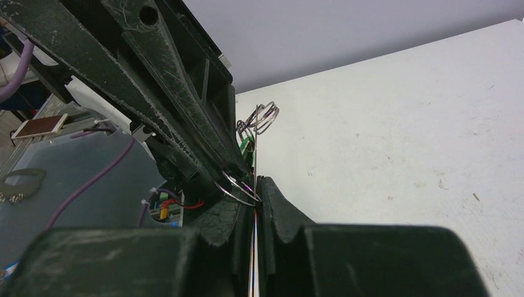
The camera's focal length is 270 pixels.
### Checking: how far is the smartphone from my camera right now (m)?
Roughly 0.759 m

